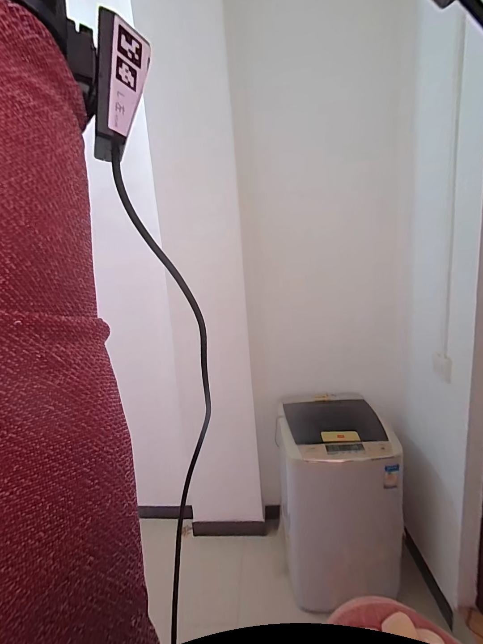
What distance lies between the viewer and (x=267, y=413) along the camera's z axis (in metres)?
2.070

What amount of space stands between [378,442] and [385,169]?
1307 millimetres

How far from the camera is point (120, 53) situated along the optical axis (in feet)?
0.525

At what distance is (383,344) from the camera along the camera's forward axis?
1604 mm

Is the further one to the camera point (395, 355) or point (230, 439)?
point (230, 439)

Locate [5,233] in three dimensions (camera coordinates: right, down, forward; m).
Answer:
(-0.086, -0.032, 0.104)

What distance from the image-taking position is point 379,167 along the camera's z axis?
143.2 cm

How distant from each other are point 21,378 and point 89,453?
0.037 meters

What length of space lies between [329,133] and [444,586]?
7.687 ft

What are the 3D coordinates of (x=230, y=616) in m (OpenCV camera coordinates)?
(-0.059, 1.576, 1.533)

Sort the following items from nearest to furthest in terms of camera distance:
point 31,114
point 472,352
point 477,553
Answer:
point 31,114 < point 472,352 < point 477,553

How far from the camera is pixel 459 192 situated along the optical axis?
1.050 m

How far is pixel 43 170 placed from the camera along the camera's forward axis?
119mm

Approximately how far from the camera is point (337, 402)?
5.083 ft

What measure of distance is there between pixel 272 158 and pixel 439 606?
2.484 meters

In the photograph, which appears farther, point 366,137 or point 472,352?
point 366,137

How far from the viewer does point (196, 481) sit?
5.838ft

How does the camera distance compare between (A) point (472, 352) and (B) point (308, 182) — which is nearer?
(A) point (472, 352)

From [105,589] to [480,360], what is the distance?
136.5 centimetres

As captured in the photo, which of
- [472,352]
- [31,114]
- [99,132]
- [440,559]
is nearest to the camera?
[31,114]

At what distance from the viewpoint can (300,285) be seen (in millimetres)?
1832

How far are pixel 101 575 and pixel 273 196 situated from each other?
176.8cm

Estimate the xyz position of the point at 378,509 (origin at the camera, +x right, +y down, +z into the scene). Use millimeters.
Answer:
(636, 868, 1326)
